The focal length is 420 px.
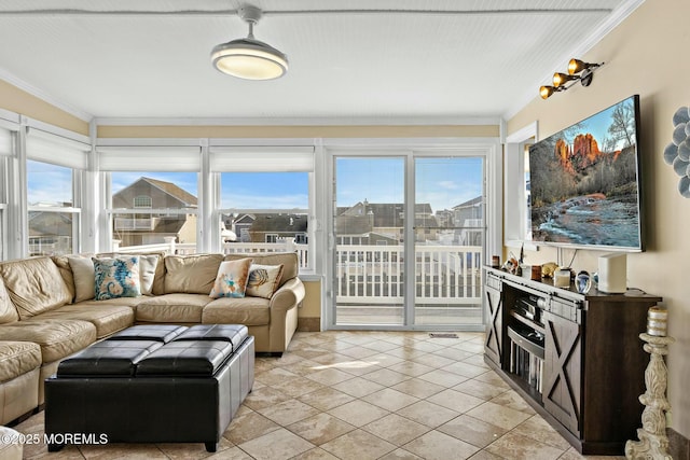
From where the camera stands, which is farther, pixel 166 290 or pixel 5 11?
pixel 166 290

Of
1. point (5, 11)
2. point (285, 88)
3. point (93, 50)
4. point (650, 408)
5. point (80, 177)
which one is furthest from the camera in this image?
point (80, 177)

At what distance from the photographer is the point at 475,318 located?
497 cm

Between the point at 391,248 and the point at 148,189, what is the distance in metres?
3.00

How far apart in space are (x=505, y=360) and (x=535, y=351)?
0.58m

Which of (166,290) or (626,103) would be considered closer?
(626,103)

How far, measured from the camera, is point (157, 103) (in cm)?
442

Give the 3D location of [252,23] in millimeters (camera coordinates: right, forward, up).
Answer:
(-547, 2516, 1228)

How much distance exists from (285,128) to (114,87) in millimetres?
1769

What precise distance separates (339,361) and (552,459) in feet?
6.38

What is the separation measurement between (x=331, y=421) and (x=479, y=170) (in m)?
3.44

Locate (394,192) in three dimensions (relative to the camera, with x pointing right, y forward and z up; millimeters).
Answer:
(577, 4988, 444)

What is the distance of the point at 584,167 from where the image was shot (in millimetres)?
2752

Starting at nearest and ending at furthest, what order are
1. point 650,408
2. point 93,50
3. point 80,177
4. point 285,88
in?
point 650,408 < point 93,50 < point 285,88 < point 80,177

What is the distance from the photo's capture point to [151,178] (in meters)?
5.07

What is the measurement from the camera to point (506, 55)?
316 centimetres

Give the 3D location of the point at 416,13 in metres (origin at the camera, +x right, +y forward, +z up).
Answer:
(0.43, 2.53, 1.29)

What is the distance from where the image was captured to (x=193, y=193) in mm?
5078

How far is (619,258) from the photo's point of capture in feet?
7.36

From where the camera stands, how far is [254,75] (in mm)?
2758

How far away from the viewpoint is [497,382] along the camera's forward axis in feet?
10.8

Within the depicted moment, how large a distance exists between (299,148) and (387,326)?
233 centimetres

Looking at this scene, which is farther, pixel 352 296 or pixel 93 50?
pixel 352 296
